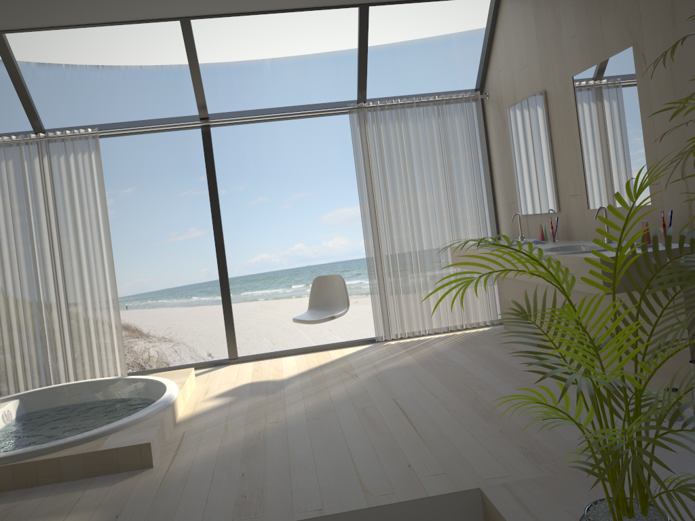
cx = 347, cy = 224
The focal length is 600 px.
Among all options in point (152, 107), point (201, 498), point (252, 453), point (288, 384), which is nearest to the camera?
point (201, 498)

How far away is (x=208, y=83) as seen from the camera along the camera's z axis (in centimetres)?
1521

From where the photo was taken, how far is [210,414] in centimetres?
374

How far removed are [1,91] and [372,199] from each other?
11354 mm

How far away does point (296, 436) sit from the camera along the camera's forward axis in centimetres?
315

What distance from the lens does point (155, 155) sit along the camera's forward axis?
1477 cm

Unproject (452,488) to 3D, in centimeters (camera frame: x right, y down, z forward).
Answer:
(41, 103, 235)

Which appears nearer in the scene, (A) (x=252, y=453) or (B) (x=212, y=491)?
(B) (x=212, y=491)

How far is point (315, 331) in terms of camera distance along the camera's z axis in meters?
15.5

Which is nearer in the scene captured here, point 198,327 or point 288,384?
point 288,384

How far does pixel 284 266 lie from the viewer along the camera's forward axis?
1544 cm

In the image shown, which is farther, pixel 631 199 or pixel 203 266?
pixel 203 266

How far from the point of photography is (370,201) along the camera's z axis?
523 centimetres

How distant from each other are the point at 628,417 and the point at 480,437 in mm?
1332

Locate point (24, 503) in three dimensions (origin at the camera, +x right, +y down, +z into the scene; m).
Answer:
(-1.45, 1.26, 2.71)

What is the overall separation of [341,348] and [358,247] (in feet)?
33.7

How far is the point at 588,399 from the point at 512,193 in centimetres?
222

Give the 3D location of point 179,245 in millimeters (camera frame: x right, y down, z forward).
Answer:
(-4165, 515, 14897)

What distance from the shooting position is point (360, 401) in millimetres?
3621

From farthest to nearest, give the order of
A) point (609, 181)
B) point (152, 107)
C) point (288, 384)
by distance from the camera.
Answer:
1. point (152, 107)
2. point (288, 384)
3. point (609, 181)

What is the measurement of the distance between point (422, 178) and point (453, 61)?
10.8 meters

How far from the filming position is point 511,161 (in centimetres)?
500

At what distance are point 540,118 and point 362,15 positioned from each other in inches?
63.2
